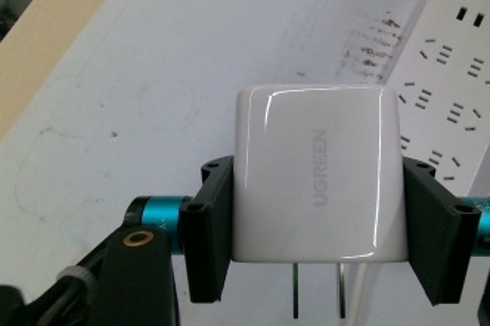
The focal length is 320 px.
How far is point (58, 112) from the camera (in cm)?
29.1
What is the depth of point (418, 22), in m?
0.26
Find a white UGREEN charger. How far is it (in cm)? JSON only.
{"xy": [319, 174], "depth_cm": 9.6}
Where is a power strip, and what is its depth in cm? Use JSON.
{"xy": [456, 70], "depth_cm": 24.5}
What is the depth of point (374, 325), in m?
0.24
